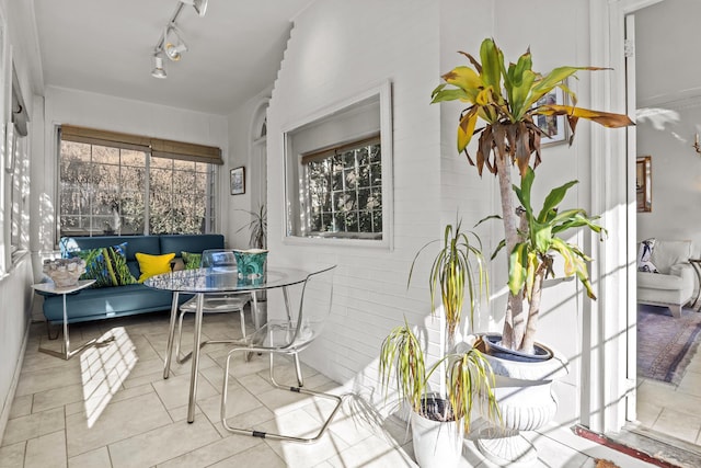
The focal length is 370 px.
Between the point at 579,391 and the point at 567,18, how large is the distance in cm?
187

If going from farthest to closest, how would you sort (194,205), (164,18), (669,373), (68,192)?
1. (194,205)
2. (68,192)
3. (164,18)
4. (669,373)

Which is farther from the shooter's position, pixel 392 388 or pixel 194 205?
pixel 194 205

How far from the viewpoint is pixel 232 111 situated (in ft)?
17.1

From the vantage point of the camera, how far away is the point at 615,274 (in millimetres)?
1762

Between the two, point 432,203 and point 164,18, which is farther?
point 164,18

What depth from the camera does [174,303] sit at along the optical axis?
2582mm

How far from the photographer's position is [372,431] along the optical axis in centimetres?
190

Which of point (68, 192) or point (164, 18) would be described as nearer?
point (164, 18)

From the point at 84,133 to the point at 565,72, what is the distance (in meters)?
4.96

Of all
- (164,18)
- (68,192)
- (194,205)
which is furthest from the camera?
(194,205)

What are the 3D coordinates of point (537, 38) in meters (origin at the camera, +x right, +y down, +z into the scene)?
(0.99, -1.04, 1.96)

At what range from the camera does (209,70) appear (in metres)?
3.86

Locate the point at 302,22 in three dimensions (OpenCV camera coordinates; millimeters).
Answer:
(-364, -1616, 2820)

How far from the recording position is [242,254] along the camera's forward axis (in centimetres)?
218

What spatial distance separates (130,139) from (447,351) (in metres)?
4.66

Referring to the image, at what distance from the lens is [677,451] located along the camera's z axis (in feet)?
5.30

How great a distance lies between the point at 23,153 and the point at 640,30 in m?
4.84

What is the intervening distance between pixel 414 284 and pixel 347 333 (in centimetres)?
66

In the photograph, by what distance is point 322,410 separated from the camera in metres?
2.09

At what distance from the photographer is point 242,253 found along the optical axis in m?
2.19

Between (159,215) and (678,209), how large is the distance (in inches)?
206

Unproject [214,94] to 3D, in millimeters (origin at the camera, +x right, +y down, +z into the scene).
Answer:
(-1681, -1714, 4547)
